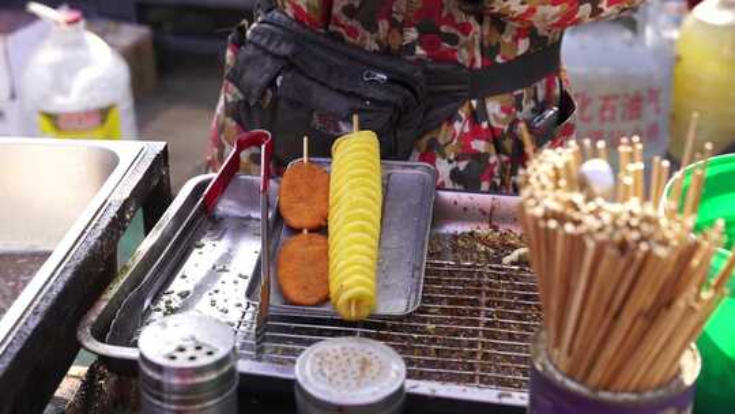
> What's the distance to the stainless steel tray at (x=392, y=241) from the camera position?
142 centimeters
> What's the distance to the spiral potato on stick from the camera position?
137 centimeters
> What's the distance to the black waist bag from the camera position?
167 centimeters
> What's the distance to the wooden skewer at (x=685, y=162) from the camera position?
105 centimeters
